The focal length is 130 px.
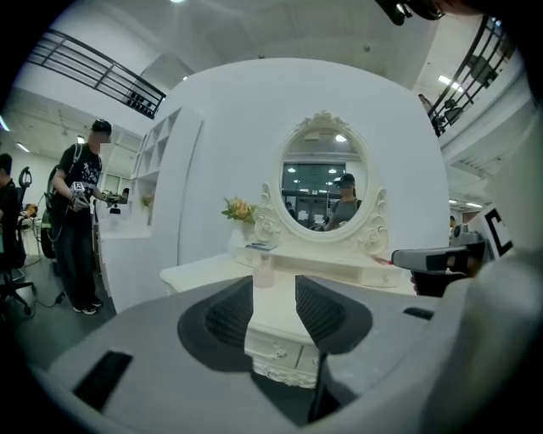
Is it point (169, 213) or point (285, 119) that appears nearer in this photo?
point (285, 119)

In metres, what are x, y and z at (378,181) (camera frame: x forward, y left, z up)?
(0.488, -0.494, 0.157)

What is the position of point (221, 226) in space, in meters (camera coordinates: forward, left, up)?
(0.789, 0.330, -0.073)

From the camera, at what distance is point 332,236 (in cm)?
54.3

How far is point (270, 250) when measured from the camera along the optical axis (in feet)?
1.711

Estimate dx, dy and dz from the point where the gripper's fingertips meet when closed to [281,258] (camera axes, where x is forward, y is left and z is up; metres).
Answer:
(0.477, -0.031, -0.149)

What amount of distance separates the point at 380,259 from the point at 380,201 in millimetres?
261

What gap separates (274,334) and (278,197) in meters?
0.549

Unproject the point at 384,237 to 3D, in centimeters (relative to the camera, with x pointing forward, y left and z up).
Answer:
(46.5, -50.3, -10.1)

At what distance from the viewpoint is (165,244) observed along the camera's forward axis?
0.810 metres

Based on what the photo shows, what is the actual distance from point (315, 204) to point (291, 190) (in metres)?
0.146

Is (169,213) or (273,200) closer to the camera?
(273,200)

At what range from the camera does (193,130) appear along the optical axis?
911 millimetres

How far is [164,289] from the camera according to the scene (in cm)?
75.1

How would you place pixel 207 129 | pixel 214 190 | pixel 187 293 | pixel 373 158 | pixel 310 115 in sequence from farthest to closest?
pixel 207 129 → pixel 214 190 → pixel 310 115 → pixel 373 158 → pixel 187 293

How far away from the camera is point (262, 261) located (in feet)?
1.311

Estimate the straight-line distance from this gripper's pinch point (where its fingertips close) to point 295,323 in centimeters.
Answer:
22.5

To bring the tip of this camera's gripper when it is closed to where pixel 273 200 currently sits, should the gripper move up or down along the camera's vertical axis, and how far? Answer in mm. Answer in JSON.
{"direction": "up", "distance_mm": 130}

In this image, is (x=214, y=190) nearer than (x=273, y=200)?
No

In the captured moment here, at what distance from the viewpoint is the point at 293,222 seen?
60.6cm

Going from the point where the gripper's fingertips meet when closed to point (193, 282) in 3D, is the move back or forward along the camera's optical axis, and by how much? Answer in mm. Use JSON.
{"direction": "forward", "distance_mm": 226}

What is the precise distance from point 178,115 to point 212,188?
727 millimetres

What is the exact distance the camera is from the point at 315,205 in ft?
2.058

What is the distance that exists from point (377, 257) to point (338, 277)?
7.86 inches

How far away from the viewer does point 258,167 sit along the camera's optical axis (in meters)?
0.728

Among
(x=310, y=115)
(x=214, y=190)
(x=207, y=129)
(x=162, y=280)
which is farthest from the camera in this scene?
(x=207, y=129)

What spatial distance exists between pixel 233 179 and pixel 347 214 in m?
0.688
